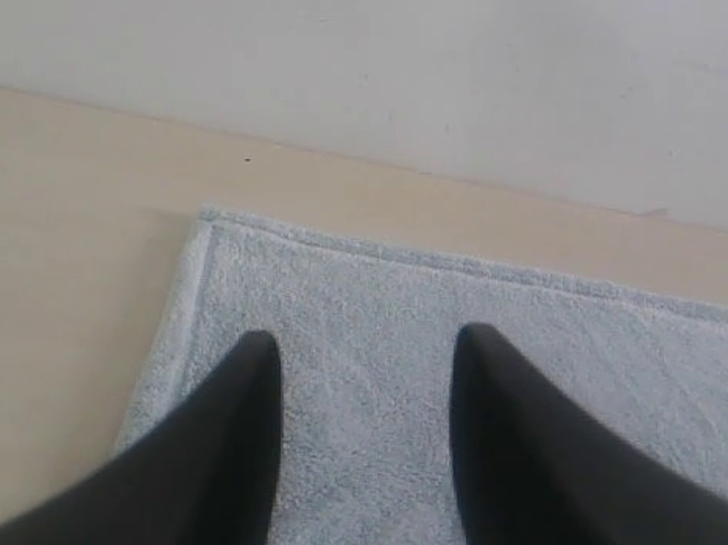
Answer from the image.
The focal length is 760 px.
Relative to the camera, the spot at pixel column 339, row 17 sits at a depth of 0.623 meters.
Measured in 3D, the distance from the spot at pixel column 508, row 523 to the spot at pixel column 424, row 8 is 0.580 meters.
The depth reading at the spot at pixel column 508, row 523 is 0.093 meters.
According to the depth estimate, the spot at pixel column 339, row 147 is 0.695 meters from the camera.
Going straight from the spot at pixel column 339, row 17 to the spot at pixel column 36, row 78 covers 0.269 meters.
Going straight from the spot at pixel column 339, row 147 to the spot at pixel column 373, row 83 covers 0.070 meters.
